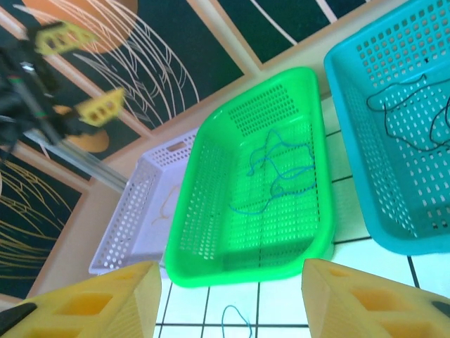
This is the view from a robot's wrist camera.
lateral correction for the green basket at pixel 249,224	Right.
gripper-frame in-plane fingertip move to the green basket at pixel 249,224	Right by 4cm; down by 23cm.
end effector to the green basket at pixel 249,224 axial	32cm.
